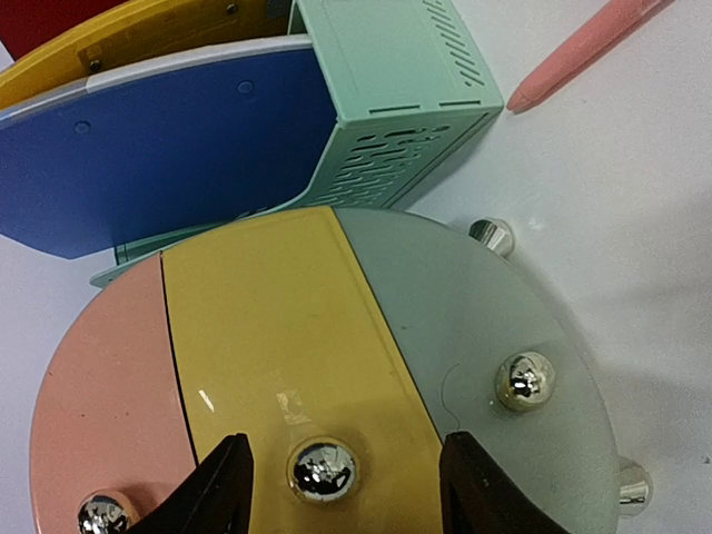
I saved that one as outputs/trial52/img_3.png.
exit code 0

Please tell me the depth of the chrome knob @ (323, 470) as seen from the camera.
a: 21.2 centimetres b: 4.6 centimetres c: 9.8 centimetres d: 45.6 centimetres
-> c
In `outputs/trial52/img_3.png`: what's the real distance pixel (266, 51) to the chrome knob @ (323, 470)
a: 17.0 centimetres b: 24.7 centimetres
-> a
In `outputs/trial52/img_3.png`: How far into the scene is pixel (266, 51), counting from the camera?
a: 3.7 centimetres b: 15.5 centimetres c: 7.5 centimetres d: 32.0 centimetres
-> b
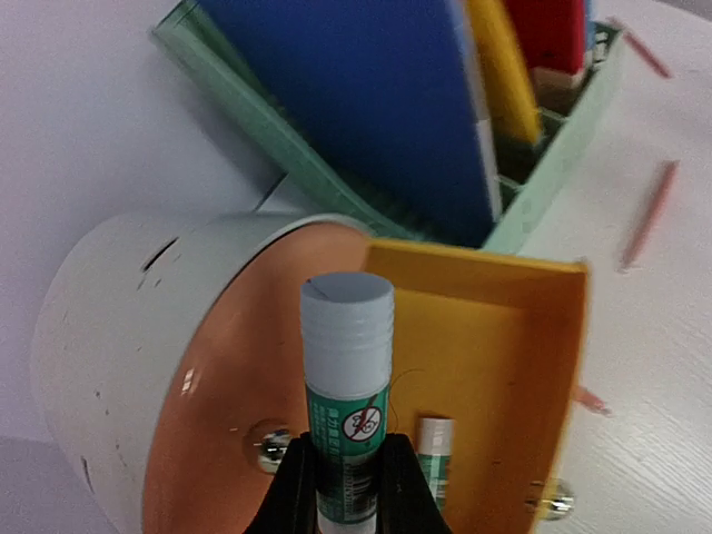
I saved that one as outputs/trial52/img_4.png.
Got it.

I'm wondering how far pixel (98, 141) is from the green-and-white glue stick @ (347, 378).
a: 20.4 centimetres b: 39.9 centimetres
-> b
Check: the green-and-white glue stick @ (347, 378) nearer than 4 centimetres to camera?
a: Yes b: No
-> b
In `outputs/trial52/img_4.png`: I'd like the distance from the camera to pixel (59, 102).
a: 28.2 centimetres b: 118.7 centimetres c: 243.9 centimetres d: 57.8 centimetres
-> a
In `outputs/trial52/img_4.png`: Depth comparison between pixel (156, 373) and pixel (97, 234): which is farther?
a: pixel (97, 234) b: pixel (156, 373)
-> a
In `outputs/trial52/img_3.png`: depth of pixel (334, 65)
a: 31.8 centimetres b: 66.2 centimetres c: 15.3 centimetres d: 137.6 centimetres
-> c
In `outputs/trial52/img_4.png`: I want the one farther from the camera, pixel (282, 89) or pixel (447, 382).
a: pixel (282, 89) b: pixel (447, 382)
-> a
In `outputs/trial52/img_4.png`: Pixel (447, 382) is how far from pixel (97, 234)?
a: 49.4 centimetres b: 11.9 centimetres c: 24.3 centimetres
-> c
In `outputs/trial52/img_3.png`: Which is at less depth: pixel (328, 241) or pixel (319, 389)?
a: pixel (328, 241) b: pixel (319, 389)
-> b
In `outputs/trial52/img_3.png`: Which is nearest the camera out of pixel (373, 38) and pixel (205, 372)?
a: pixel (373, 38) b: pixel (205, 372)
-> b
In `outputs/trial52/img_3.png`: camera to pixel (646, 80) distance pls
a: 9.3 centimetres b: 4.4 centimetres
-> a
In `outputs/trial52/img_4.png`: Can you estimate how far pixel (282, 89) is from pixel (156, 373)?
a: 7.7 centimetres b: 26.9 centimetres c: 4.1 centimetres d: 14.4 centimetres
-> b
